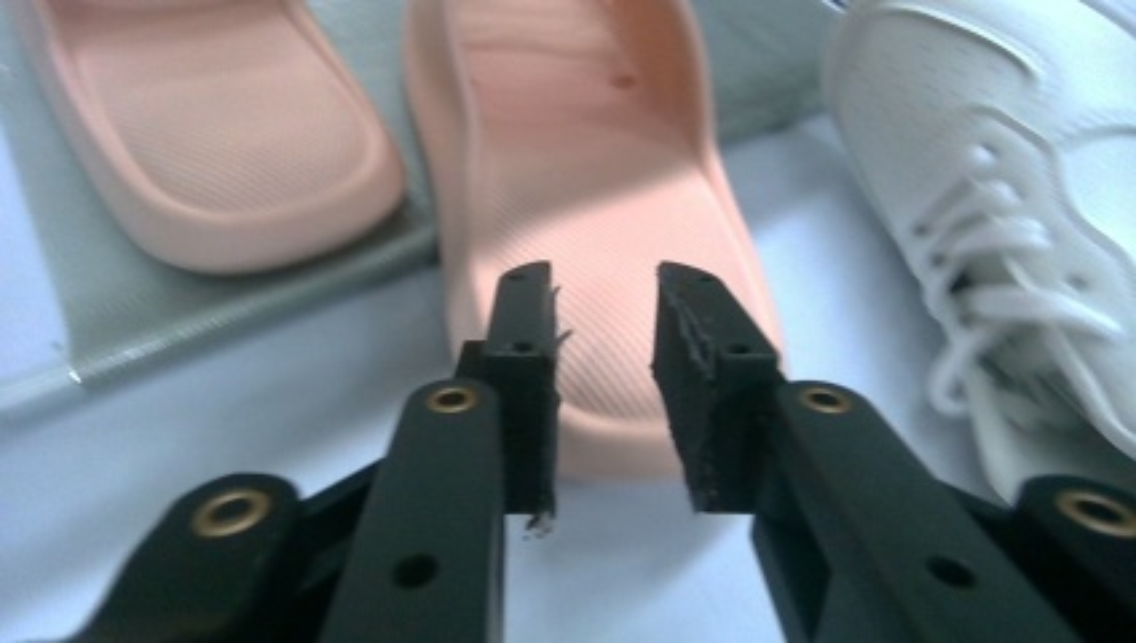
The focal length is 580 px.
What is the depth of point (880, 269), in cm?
24.2
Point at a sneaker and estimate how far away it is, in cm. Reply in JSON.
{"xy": [979, 87], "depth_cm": 17.6}
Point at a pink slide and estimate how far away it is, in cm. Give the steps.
Pixel: (234, 148)
Endpoints: (86, 170), (327, 42)
Size in the image = sqrt((327 - 86)^2 + (170 - 42)^2) = 273 px
Actual size: about 8.9 cm
Depth = focal length * actual size / size in the image = 580 * 8.9 / 273 = 18.9 cm
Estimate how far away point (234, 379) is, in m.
0.167
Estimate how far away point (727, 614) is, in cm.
15.4
